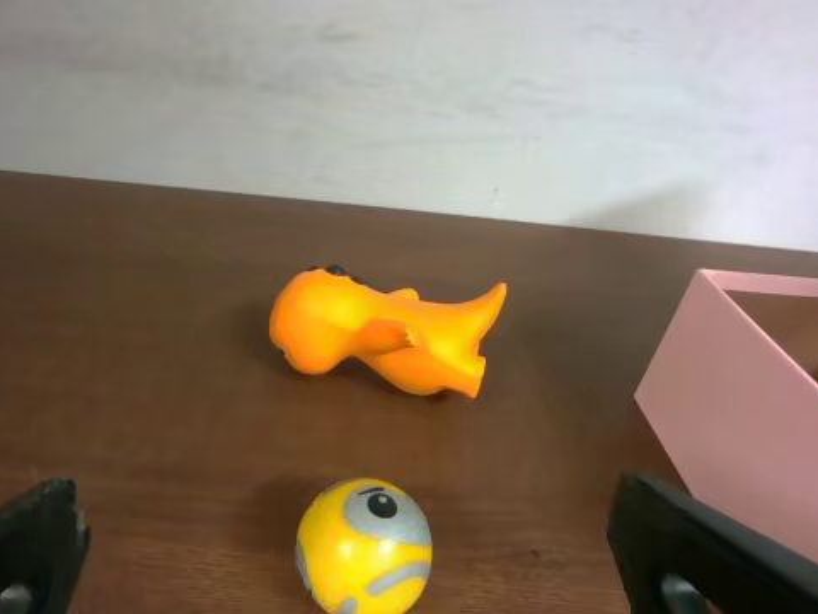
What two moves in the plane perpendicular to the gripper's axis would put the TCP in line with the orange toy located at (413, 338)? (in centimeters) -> You'd move 3.4 cm right and 8.5 cm down.
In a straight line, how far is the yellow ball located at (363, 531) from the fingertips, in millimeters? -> About 136 mm straight-line.
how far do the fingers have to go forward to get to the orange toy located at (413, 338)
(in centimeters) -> 21.0 cm along the approach axis.
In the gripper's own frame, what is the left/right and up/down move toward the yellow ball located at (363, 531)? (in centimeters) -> It's 0.5 cm right and 10.4 cm down.
